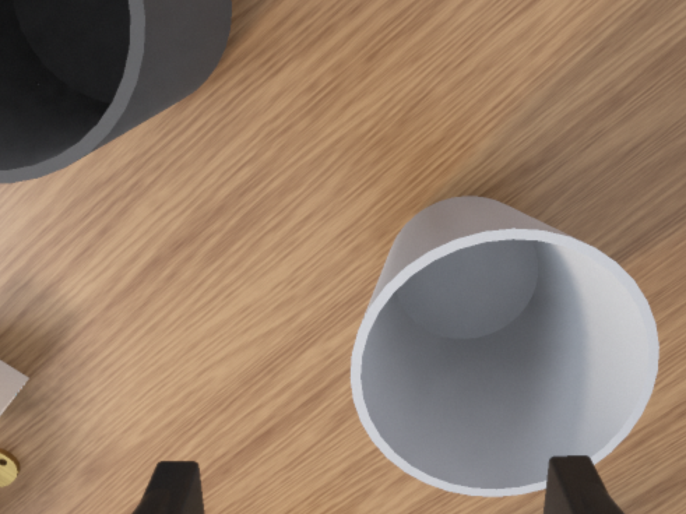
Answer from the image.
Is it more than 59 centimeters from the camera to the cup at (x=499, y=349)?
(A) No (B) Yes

A

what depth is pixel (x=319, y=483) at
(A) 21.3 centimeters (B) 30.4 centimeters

B

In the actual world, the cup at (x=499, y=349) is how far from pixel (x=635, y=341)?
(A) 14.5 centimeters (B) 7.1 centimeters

B

